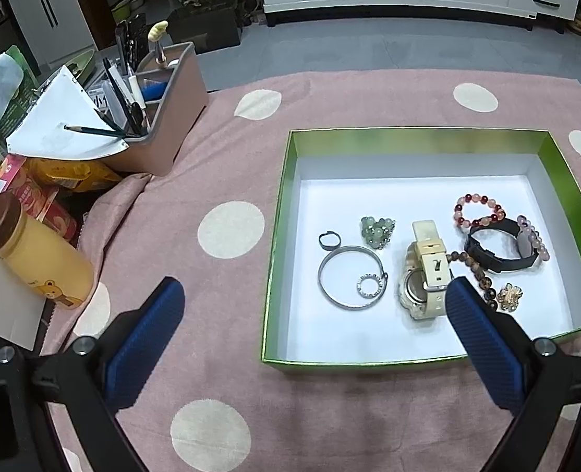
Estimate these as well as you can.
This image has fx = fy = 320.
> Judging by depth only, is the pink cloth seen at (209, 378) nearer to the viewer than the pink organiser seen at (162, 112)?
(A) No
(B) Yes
B
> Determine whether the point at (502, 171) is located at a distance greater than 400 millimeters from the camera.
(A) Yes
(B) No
B
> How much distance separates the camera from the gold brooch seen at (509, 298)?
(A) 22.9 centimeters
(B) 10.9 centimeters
A
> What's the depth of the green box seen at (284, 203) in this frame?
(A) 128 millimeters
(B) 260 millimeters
B
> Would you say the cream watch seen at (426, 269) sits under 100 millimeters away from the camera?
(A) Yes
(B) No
B
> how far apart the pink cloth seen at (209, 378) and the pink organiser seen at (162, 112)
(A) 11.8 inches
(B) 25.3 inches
A
